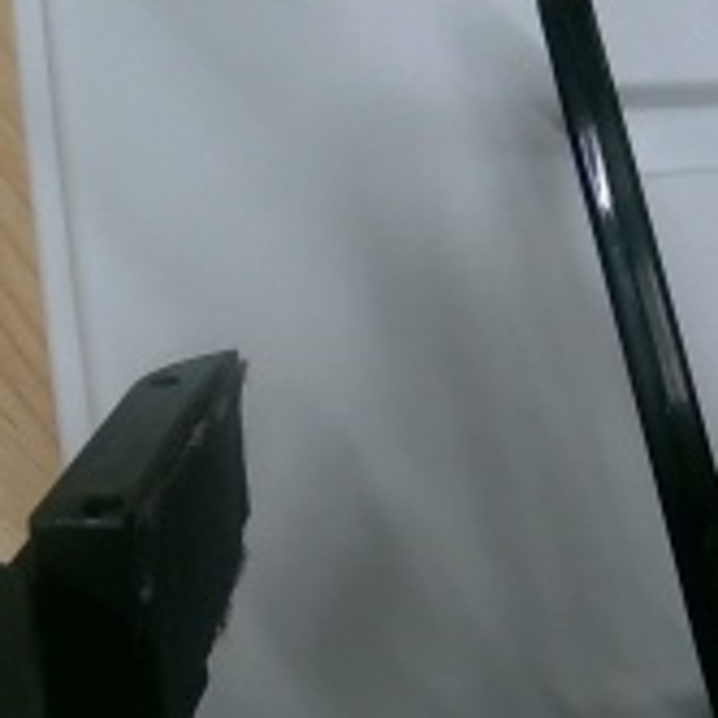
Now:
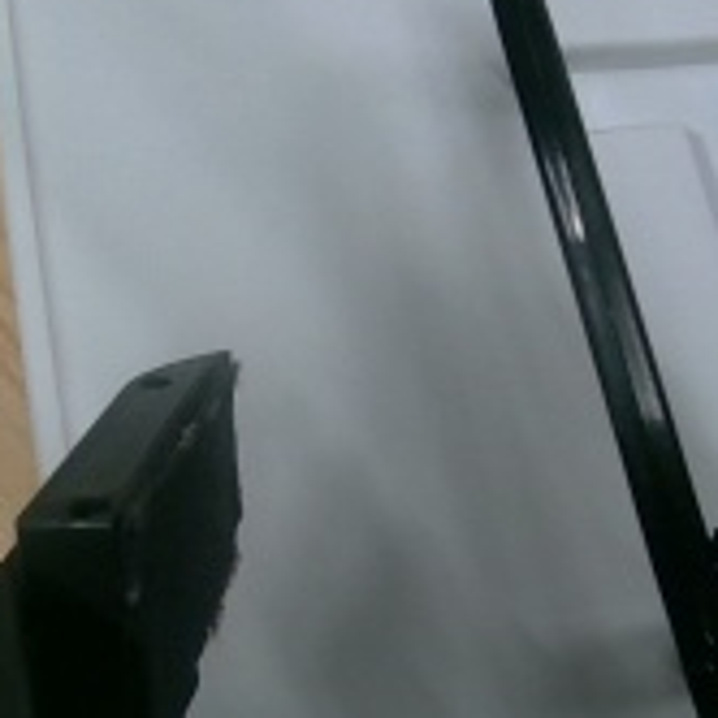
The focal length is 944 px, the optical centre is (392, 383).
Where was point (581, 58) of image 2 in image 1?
[634, 95]
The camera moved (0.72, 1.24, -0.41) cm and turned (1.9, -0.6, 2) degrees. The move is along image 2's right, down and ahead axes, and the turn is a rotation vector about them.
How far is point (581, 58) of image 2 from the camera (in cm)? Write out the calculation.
In image 1: (634, 95)
Lens distortion: small
Corrected for the turn = (634, 95) rotated by (-1.9, 0.6, -2) degrees = (633, 120)
Disparity in y = 120 - 58 = 62 px
Pixels from centre = 120 - 383 = -263 px
Depth = (focal length × move down - pixels from centre × move ahead) / disparity = (944 × 1.24 - (-263) × (-0.41)) / 62 = (1170.56 - 107.83) / 62 = 1062.73 / 62 = 17.1 cm
